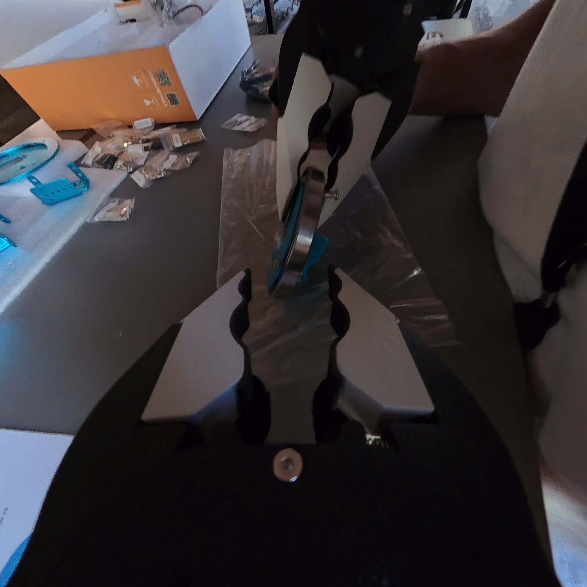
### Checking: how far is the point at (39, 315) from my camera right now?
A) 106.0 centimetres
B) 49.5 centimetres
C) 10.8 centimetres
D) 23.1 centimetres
D

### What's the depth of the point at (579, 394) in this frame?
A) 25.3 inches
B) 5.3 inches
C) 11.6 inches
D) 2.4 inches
B

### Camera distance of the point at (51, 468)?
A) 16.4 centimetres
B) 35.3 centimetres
A

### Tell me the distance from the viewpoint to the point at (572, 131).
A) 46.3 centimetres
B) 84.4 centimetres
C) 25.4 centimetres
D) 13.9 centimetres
D

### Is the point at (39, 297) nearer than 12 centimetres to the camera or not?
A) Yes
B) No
B

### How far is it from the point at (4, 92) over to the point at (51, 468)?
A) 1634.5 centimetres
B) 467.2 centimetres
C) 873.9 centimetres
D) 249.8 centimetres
B

